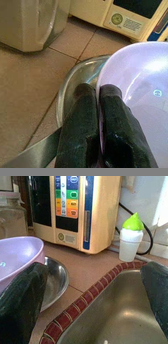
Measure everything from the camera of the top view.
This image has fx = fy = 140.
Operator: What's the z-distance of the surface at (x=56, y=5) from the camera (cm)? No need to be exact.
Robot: 17 cm
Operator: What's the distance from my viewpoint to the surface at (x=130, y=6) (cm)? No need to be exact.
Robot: 24 cm
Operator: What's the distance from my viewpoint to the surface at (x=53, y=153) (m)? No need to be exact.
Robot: 0.07 m
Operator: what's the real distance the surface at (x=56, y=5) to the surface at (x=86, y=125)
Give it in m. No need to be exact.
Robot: 0.16 m
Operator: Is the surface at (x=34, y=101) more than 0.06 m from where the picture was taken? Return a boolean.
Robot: True
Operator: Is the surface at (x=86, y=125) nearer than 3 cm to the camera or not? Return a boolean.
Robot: False
